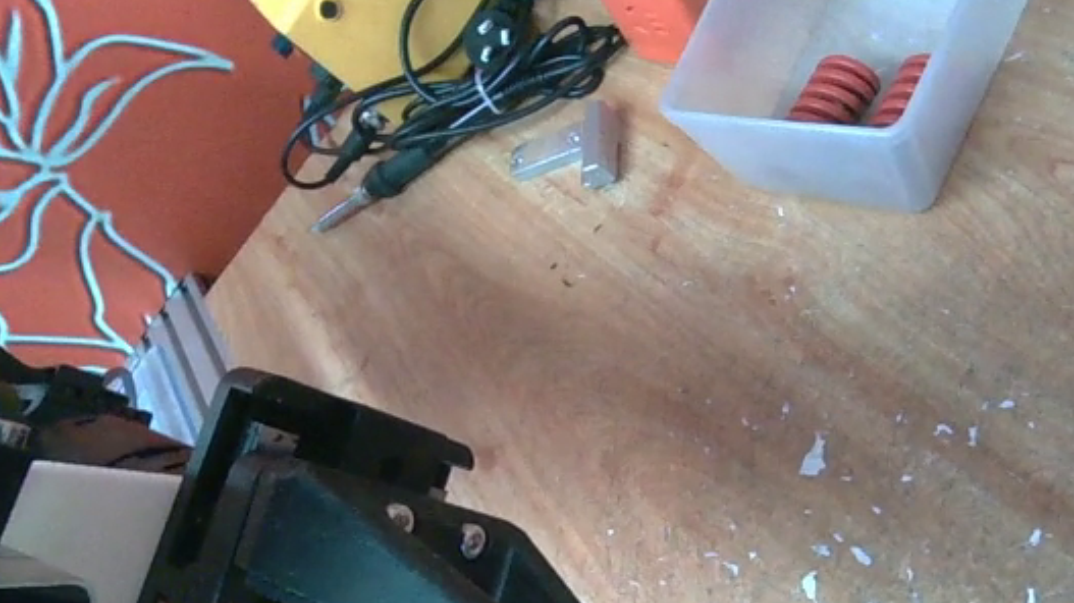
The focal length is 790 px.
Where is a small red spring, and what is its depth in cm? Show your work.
Location: (838, 92)
Opposite edges: (810, 81), (862, 112)
Size in the image = √((862 - 810)² + (112 - 81)²) = 61 px
Real size ≈ 2.6 cm
Distance from the camera = focal length × real size / size in the image = 790 × 2.6 / 61 = 33.7 cm
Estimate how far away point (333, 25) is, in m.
0.480
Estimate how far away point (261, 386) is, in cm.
15.0
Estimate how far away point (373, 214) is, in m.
0.558
